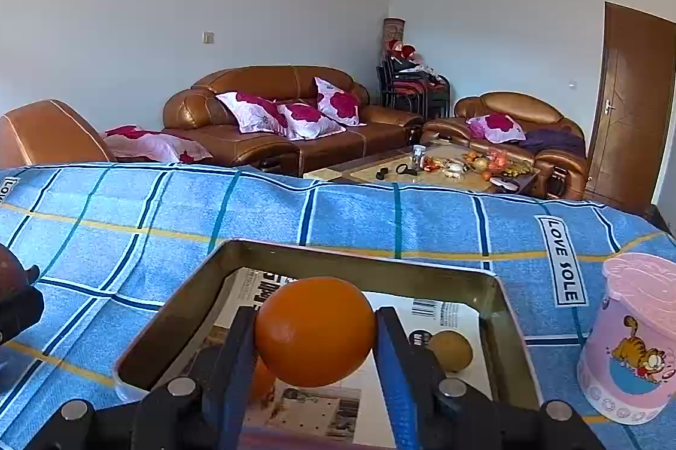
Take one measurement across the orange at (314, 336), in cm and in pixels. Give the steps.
Real size ≈ 3.4 cm
Endpoints: (310, 278), (319, 386)
Size in the image = √((319 - 310)² + (386 - 278)²) = 108 px
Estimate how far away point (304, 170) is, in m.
2.223
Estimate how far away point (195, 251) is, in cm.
30.9
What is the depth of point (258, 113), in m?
2.210
